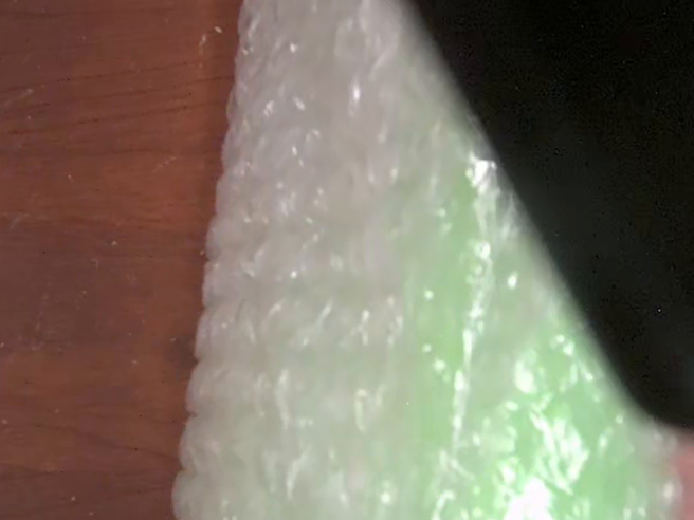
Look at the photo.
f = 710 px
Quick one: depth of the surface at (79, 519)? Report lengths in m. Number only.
0.188
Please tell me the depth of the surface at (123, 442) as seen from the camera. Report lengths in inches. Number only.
7.4
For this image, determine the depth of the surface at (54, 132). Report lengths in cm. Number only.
20.7
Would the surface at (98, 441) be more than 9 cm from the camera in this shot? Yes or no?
yes
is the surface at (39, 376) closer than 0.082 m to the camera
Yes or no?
no
